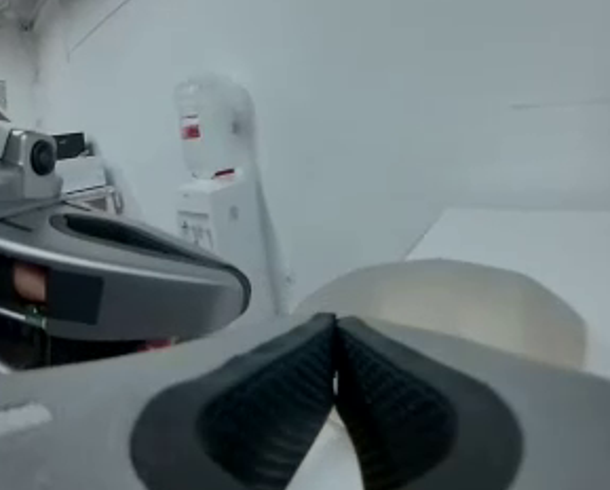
Question: Which is closest to the camera between the point at (x=136, y=112) and the point at (x=207, y=184)? Tell me briefly.
Answer: The point at (x=207, y=184) is closer to the camera.

Question: What's the depth of the point at (x=395, y=172) in this frame? Roughly is fine. Tell me briefly.
Answer: Close to 1156 mm.

Question: Distance from camera to the point at (x=153, y=93): does it exceed 3000 mm? (yes/no)
Answer: No

Question: Tell me how far into the scene the point at (x=478, y=294) sits, measured from the camera. Roughly is fine. Tell me briefly.
Answer: Around 441 mm.

Question: Depth reading at the point at (x=461, y=62)? Roughly is fine. Tell me briefly.
Answer: The point at (x=461, y=62) sits about 880 mm away.

Question: Are the camera and the point at (x=484, y=119) separated by more than 2100 mm? (yes/no)
Answer: No

